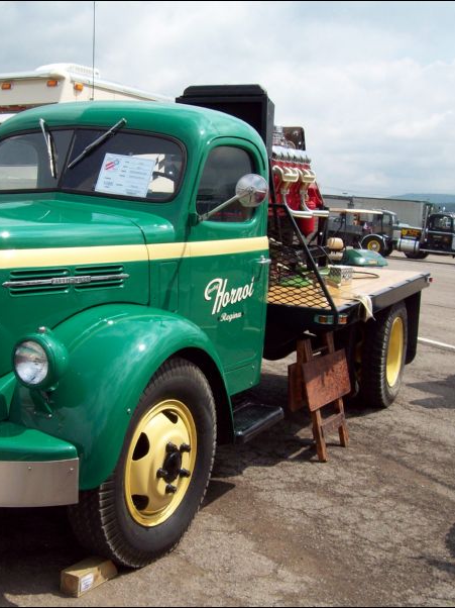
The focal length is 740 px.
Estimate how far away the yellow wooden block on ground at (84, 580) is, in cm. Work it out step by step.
Endpoints: (60, 589), (113, 563)
Real size ≈ 25.7 cm
Size in pixels = √((113 − 60)² + (589 − 563)²) = 59 px
Distance = focal length × real size ÷ size in pixels = 740 × 25.7 ÷ 59 = 322.3 cm
